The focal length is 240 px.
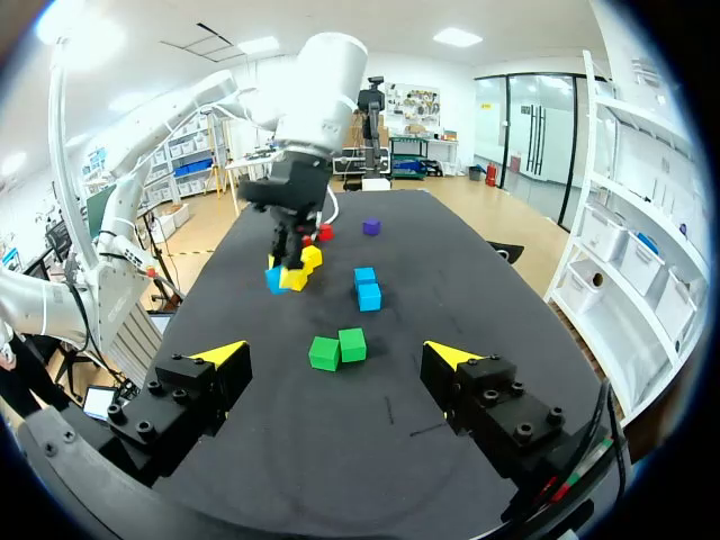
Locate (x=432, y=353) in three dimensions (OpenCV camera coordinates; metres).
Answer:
(0.040, 0.041, 0.095)

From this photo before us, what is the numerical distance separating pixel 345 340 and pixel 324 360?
0.036 metres

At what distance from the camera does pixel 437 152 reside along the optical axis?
4273mm

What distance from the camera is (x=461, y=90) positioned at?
3524 mm

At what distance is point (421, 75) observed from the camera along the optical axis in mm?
3409

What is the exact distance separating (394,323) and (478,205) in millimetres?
3209

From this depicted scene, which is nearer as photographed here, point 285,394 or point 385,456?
point 385,456

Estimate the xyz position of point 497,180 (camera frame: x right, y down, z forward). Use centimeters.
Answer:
(304.4, -159.5, 378.8)

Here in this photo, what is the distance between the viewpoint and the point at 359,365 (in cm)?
27.6

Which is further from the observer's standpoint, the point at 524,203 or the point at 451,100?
the point at 451,100

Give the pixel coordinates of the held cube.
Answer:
[272, 280]

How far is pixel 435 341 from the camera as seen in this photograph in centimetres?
29.7

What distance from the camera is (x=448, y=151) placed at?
425.6 cm

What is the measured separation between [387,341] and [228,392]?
0.849ft

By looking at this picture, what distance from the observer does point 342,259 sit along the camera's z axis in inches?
18.92

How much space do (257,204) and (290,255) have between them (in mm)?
83

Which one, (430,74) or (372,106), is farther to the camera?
(430,74)

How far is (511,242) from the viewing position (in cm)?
200.1
